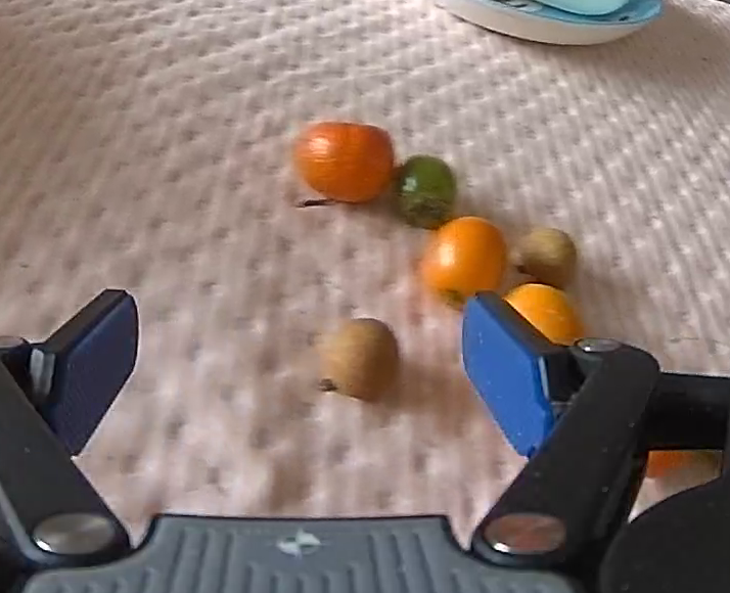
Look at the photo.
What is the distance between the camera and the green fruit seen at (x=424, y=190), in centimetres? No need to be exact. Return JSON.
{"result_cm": 30}
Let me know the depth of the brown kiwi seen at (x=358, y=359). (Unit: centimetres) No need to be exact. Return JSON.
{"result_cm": 24}
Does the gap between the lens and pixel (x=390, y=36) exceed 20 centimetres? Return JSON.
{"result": true}
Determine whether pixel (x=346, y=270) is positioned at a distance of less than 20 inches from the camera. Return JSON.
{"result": true}
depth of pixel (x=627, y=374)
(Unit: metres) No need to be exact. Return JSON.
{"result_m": 0.10}
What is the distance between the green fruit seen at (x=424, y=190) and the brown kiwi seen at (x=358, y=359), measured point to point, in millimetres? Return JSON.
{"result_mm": 91}
